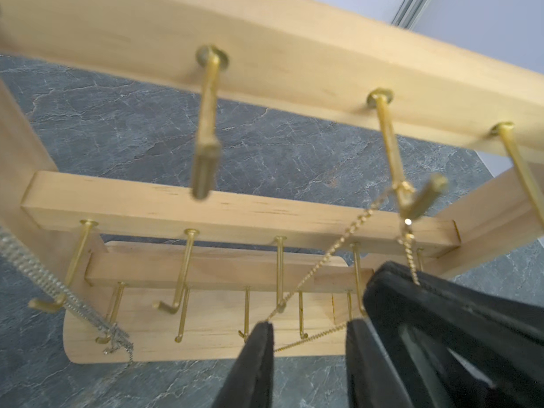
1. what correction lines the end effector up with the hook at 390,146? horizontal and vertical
Needs 19mm to the right and 62mm up to point at the hook at 390,146.
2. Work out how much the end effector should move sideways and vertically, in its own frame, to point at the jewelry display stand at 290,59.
The sideways and vertical offset from the gripper's axis to the jewelry display stand at 290,59 is 3mm to the left and 78mm up.
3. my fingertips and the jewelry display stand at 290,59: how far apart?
Around 79mm to the jewelry display stand at 290,59.
